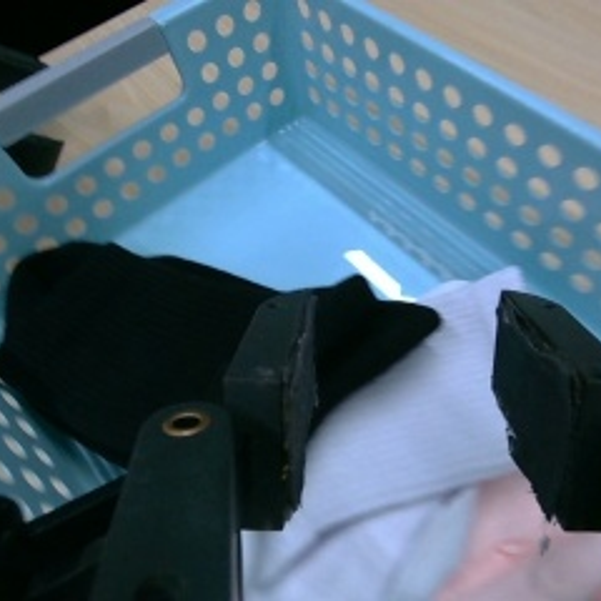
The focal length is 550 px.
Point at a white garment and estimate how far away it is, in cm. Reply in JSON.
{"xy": [406, 444], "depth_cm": 18.5}
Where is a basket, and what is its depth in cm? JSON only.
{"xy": [341, 151], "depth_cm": 28.7}
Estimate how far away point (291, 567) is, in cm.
17.4
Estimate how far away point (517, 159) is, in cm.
20.0
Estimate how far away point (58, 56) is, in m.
0.361
